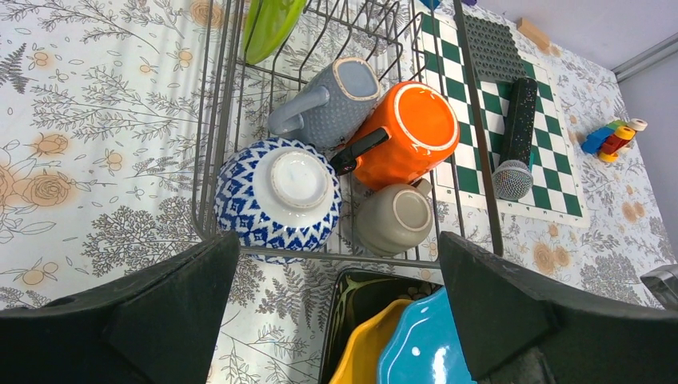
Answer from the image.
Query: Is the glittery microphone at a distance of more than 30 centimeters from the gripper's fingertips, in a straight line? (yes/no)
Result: Yes
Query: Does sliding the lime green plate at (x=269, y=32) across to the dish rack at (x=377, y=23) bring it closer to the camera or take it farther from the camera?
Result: Farther
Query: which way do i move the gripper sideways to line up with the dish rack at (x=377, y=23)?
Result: Right
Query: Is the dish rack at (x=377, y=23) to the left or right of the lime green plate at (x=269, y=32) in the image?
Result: Right
